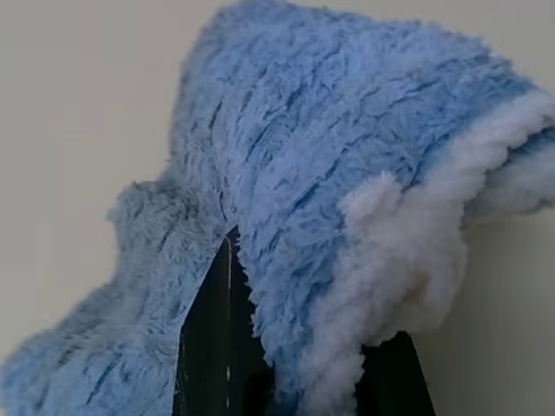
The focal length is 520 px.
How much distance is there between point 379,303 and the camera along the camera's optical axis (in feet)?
0.254

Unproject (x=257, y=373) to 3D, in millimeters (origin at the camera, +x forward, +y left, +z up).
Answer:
(77, 3, -24)

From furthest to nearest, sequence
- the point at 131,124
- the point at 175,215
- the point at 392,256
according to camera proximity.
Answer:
1. the point at 131,124
2. the point at 175,215
3. the point at 392,256

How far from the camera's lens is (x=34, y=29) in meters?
0.190

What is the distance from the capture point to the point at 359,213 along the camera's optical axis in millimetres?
78

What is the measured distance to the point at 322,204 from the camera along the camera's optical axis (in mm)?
82

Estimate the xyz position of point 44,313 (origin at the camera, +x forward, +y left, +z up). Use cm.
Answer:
(15.2, 7.0, -3.2)

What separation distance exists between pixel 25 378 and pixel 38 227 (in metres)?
0.064

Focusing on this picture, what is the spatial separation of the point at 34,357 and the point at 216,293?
5.3cm

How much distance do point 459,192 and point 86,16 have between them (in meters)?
0.165

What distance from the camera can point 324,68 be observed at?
9.8 cm

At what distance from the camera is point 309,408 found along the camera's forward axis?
73mm

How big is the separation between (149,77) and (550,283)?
14.6 centimetres

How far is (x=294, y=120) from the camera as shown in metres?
0.094

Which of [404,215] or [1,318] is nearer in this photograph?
[404,215]

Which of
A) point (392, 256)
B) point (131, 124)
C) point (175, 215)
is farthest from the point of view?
point (131, 124)

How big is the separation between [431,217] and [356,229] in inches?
0.48

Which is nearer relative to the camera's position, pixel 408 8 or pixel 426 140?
pixel 426 140

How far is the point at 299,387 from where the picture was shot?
0.245 ft

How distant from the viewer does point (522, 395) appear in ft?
0.487

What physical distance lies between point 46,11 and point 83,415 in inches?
6.21

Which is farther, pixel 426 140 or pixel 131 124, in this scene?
pixel 131 124

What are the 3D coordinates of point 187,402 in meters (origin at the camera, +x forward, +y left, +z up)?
(0.077, 0.013, -0.029)
